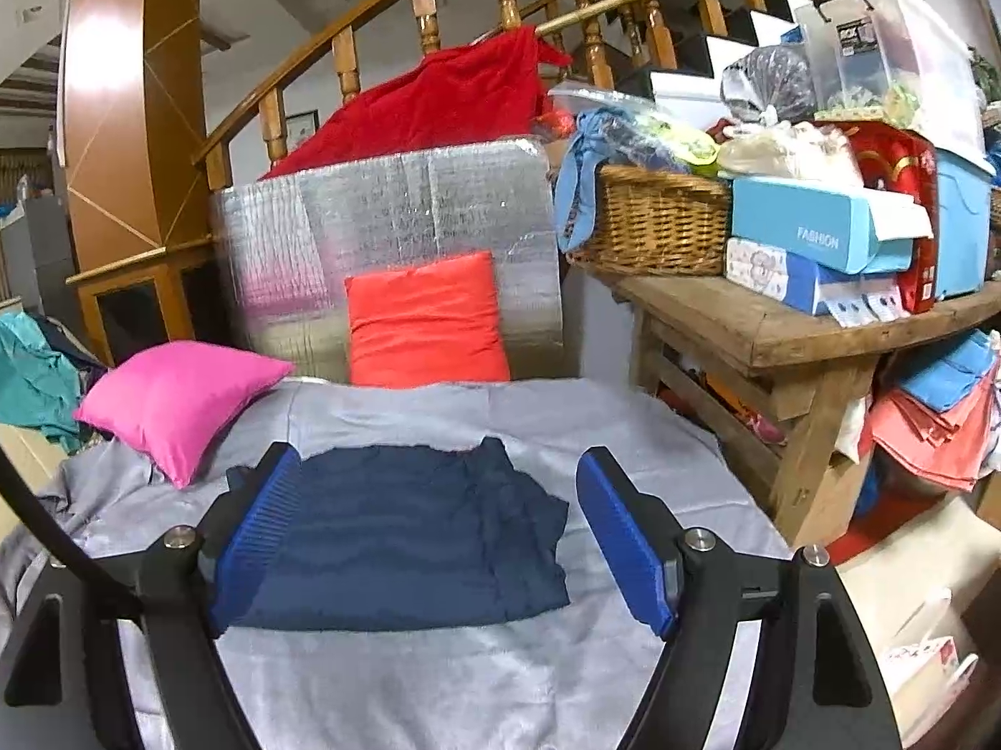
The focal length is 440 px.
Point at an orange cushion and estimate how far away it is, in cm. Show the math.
Pixel: (428, 319)
Opposite edges: (349, 338), (499, 315)
Size in pixels = √((499 − 349)² + (338 − 315)²) = 152 px
Actual size ≈ 38.8 cm
Depth = focal length × actual size / size in pixels = 440 × 38.8 / 152 = 112.3 cm
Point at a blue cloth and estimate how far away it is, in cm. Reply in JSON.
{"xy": [579, 183], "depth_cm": 75.2}
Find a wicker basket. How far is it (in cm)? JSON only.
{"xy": [650, 226], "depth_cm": 72.1}
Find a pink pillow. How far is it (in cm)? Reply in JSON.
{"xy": [178, 405], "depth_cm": 71.2}
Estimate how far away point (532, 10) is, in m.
2.016
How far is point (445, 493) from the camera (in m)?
0.534
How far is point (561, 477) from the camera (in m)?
0.618
